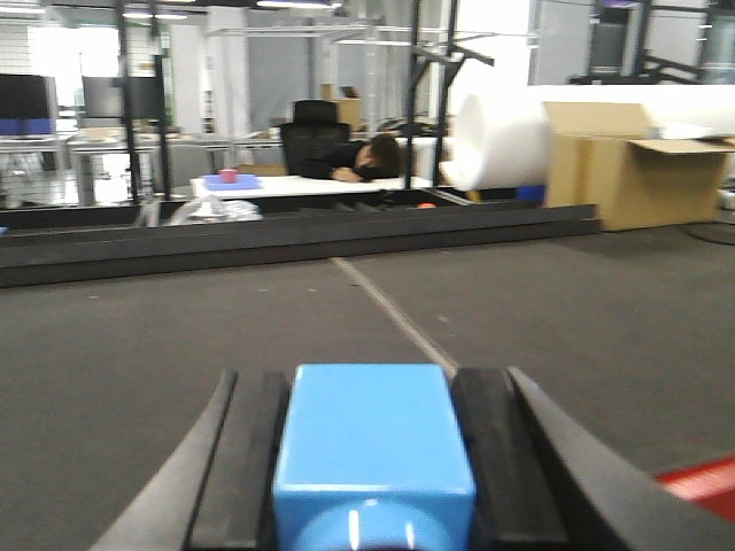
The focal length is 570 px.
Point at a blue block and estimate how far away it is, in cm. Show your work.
Pixel: (373, 473)
Edges: (278, 457), (466, 457)
Apparent span = 466 - 278 = 188 px
True span: about 2.8 cm
Distance from the camera = focal length * true span / apparent span = 570 * 2.8 / 188 = 8.5 cm
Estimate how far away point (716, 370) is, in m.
0.786
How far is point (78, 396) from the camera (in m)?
0.707
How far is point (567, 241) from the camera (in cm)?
137.2
